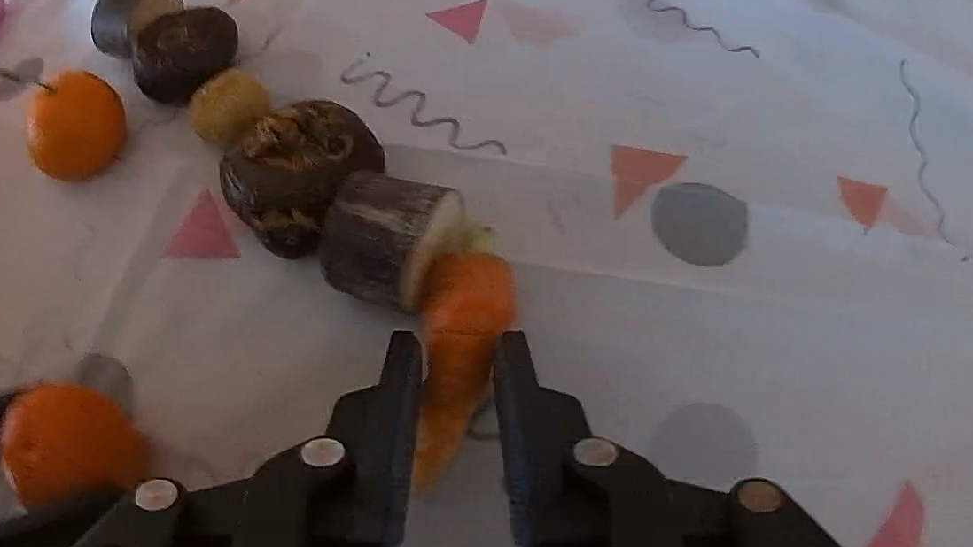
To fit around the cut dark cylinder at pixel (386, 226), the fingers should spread 2.8 cm.
